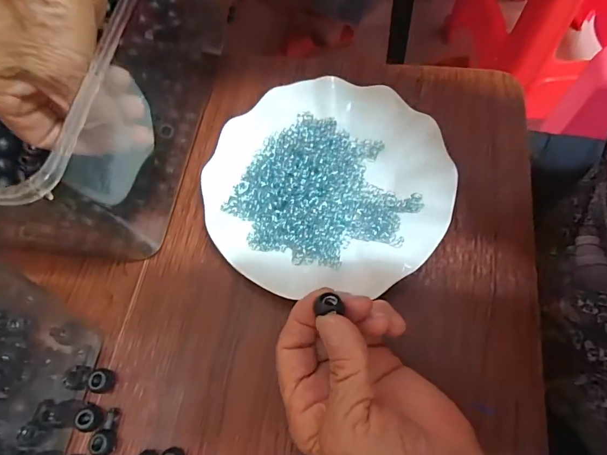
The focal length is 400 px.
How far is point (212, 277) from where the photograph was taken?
305mm

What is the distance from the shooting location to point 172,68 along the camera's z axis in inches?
13.88

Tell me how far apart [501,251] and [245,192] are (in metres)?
0.193

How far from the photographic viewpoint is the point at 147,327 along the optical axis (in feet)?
0.974

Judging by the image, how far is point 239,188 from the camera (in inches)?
12.13

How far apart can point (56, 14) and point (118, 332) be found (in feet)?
0.681

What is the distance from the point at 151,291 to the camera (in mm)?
306

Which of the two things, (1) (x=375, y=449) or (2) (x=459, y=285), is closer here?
(1) (x=375, y=449)

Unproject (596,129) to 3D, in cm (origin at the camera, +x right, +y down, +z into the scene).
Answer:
(32.1, -10.8, 43.0)

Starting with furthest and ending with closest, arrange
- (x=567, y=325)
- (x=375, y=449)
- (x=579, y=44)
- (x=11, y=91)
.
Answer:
(x=579, y=44) > (x=567, y=325) > (x=11, y=91) > (x=375, y=449)

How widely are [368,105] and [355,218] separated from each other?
10.0 centimetres

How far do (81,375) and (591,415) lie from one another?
368mm

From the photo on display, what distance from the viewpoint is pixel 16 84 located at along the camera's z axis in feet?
0.681

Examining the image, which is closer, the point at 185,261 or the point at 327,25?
the point at 185,261

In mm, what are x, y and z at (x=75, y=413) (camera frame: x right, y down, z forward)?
(-150, 122, 266)

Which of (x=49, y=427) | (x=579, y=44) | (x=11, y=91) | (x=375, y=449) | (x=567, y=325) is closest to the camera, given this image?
(x=375, y=449)

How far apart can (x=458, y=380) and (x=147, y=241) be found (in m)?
0.248

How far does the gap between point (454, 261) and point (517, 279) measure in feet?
0.140

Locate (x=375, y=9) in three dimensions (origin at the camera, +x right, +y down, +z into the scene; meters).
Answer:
(0.190, -0.573, 1.045)

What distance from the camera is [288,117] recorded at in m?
0.333

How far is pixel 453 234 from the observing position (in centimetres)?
29.7

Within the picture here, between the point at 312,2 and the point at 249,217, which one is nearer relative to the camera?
the point at 249,217

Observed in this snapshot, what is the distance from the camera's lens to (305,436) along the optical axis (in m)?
0.198
